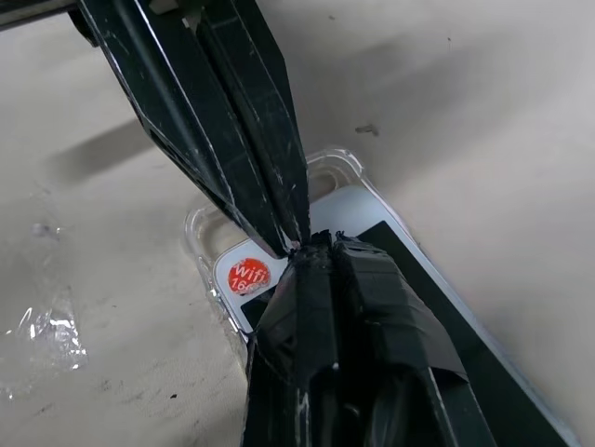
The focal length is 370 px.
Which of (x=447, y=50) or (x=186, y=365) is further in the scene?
(x=447, y=50)

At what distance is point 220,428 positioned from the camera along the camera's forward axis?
99mm

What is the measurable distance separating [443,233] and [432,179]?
0.02 m

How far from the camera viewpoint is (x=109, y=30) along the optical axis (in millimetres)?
72

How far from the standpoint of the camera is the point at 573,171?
0.407 ft

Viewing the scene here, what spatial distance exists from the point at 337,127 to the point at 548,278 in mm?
83

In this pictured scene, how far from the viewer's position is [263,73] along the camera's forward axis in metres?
0.08

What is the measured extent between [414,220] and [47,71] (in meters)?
0.14

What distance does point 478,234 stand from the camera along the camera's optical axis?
0.383 feet

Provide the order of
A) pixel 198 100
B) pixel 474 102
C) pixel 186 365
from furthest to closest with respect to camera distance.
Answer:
1. pixel 474 102
2. pixel 186 365
3. pixel 198 100

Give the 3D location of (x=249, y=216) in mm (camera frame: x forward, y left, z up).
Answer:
(79, 9, 2)

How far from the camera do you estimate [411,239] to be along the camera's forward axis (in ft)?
0.37

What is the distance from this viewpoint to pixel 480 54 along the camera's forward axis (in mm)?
139

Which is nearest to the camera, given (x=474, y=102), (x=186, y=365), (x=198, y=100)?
(x=198, y=100)

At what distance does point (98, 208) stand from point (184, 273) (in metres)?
0.04

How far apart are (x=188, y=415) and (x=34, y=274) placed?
63mm

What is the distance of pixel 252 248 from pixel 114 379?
0.05m

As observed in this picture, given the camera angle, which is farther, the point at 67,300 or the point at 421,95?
the point at 421,95

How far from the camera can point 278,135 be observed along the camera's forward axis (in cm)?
8.2

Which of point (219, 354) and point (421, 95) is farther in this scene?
point (421, 95)

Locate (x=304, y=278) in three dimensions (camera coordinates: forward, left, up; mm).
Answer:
(78, -3, -12)

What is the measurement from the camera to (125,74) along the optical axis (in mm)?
72

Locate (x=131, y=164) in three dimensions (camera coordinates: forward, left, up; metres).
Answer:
(0.122, 0.054, 0.020)
